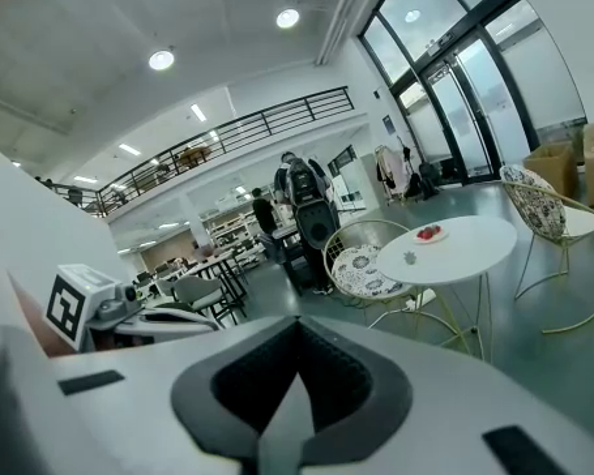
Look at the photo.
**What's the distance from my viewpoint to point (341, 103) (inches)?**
195.4 inches.

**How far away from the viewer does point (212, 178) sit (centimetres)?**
Its depth is about 467.2 centimetres.

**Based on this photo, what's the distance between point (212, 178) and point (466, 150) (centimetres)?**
It comes to 585.7 centimetres.

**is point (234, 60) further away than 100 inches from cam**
yes

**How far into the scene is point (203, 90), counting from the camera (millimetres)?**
That's 4180 millimetres.

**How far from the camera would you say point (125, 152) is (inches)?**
I'd say 170.7 inches.

